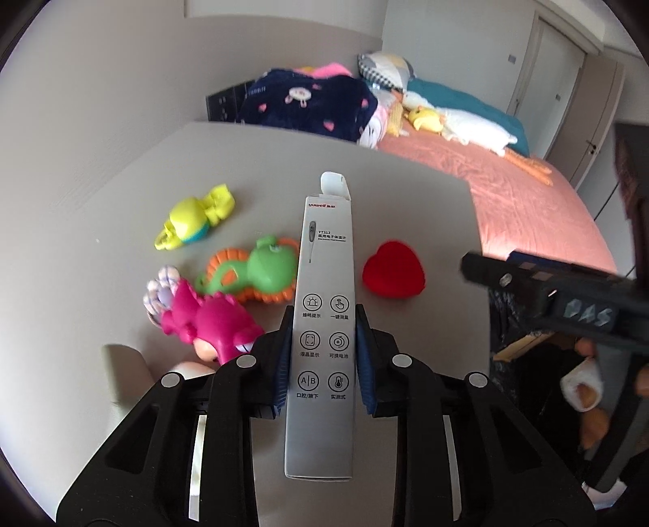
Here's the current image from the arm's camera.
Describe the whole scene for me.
A black gripper reaches over a grey table and holds a long, narrow white box between its jaws. Colourful toys and a red heart-shaped object lie around it on the table. Behind is a bed with a pink cover, pillows and soft toys, and another black device is held at the right.
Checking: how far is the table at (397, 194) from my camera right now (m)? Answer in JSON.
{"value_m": 0.261}
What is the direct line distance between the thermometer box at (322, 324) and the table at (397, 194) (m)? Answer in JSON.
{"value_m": 0.204}
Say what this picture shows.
It shows a black gripper around a slim white box above a grey table with small colourful toys, in a room with a bed.
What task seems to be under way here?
Picking up or placing a slim box
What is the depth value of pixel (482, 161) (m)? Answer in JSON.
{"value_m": 1.045}
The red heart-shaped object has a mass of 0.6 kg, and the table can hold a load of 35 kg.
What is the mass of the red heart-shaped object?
The red heart-shaped object has a mass of 0.6 kg.
